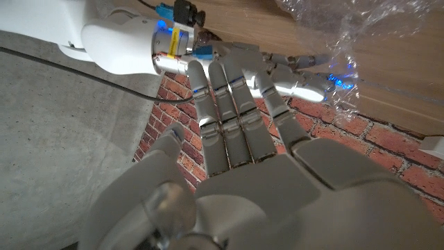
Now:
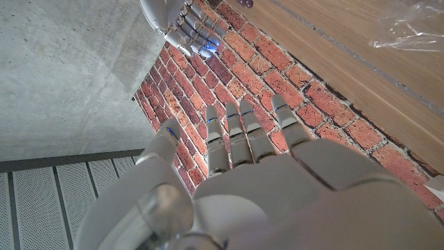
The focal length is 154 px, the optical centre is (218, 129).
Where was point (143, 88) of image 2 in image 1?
[142, 147]
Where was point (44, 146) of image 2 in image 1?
[48, 240]
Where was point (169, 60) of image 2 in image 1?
[162, 114]
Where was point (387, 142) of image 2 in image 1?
[372, 123]
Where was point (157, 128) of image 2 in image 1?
hidden
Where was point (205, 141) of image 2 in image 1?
hidden
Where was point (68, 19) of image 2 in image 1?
[66, 109]
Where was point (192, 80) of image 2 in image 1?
[188, 125]
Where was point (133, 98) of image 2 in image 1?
[133, 160]
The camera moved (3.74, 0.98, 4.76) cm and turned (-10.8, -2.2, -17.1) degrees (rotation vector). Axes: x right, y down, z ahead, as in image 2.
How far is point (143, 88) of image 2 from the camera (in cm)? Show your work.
In image 1: (142, 147)
Lens distortion: small
With the camera's turn undone = (142, 147) rotated by (10.8, 2.2, 17.1) degrees = (151, 96)
Shift in x = 151 - 143 = 8 px, too small to triangulate
Depth ≈ 112.0 cm
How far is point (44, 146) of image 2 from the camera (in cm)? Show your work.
In image 1: (48, 240)
Lens distortion: small, but non-square pixels can throw off triangulation
Depth ≈ 110.0 cm
